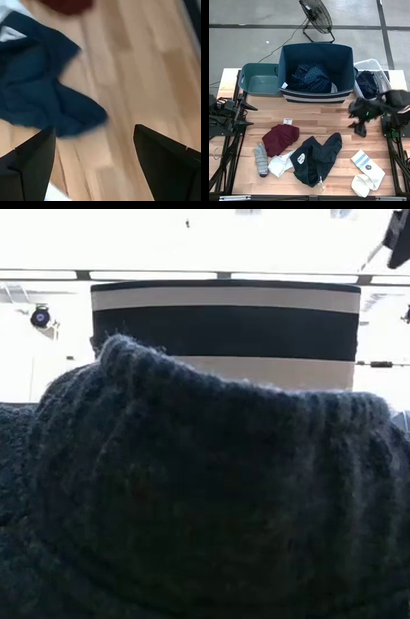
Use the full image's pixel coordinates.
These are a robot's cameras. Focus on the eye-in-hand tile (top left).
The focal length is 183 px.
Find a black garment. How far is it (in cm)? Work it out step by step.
Position in the image: (22, 84)
Opposite edges: (12, 124), (58, 31)
Span in pixels = √((58 - 12)² + (124 - 31)²) = 104 px
Actual span ≈ 19.3 cm
Distance = focal length · actual span / span in pixels = 183 · 19.3 / 104 = 34.0 cm
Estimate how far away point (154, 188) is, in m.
0.083
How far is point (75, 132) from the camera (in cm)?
29.2
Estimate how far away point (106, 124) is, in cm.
31.7
